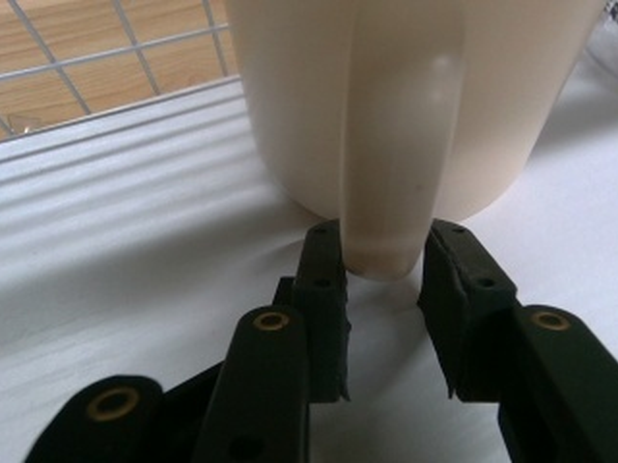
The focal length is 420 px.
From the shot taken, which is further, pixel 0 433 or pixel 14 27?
pixel 14 27

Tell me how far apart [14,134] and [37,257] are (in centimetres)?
5.6

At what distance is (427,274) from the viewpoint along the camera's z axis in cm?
9.1

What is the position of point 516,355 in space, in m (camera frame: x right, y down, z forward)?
(0.033, 0.020, 0.064)

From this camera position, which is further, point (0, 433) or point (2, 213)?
point (2, 213)

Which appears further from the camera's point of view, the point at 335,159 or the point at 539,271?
the point at 539,271

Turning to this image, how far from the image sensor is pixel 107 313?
0.117 metres

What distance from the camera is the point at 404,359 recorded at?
0.105m

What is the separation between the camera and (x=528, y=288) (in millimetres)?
111

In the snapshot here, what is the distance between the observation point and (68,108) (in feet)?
0.585

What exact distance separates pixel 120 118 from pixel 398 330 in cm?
11.9

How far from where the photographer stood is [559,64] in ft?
0.243

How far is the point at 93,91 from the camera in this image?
18.3 cm

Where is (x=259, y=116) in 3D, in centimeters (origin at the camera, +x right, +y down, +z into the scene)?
(-1.1, -2.5, 9.3)

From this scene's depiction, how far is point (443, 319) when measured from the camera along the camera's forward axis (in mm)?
80

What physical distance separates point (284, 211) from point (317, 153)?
1.79 inches

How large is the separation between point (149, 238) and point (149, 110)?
0.053 metres
